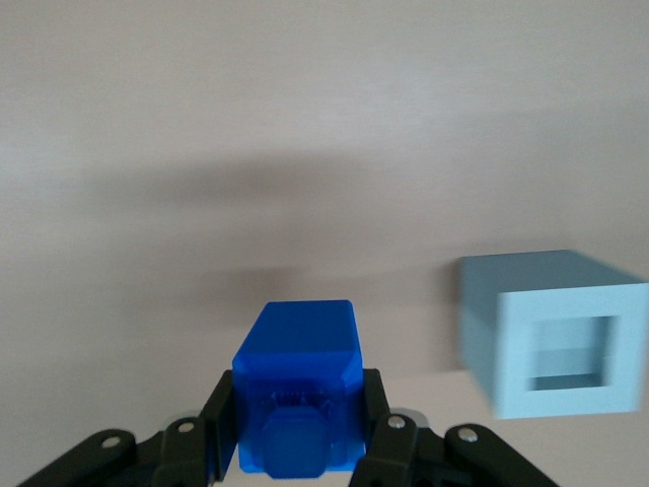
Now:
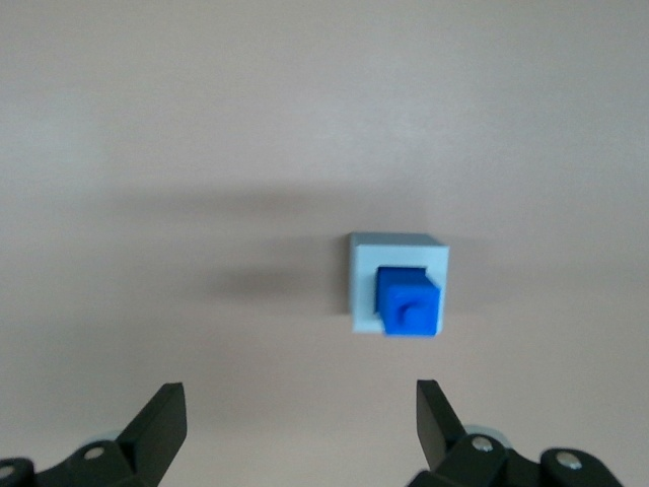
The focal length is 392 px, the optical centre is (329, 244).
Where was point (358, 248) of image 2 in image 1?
[506, 295]
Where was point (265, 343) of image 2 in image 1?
hidden
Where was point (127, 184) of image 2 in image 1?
[131, 223]
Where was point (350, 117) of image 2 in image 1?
[453, 88]
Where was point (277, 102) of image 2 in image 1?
[341, 78]
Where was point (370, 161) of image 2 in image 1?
[486, 152]
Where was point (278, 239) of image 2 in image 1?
[357, 280]
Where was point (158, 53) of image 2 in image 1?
[153, 20]
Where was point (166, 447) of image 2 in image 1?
on the gripper
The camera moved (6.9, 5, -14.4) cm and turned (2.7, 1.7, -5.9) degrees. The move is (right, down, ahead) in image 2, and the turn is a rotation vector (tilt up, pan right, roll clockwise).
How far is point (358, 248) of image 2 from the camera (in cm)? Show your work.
In image 1: (506, 295)
Lens distortion: small
With the camera's turn undone = (506, 295) rotated by (-2.7, -1.7, 5.9) degrees = (487, 330)
Shift in x = 487 - 358 = 129 px
Pixels from centre = 487 - 329 = 158 px
Depth = (focal length * move right - pixels from centre * move ahead) / shift = (392 * 6.9 - 158 * (-14.4)) / 129 = (2704.8 - (-2275.2)) / 129 = 4980 / 129 = 38.6 cm
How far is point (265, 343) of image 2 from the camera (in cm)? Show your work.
In image 1: hidden, so can't triangulate
Depth by eye ~ 48.3 cm
